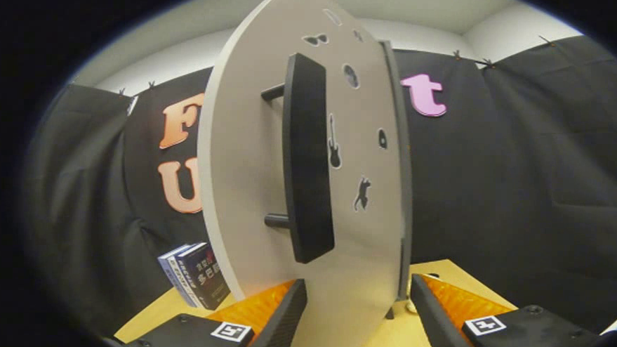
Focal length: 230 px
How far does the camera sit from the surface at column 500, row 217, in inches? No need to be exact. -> around 31in
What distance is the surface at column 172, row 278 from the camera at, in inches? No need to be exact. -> around 20in
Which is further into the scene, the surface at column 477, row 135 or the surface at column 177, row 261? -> the surface at column 477, row 135
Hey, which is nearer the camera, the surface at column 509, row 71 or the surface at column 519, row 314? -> the surface at column 519, row 314
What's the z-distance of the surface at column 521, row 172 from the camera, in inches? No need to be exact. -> around 29in
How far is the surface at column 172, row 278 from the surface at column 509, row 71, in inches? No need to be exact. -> around 68in
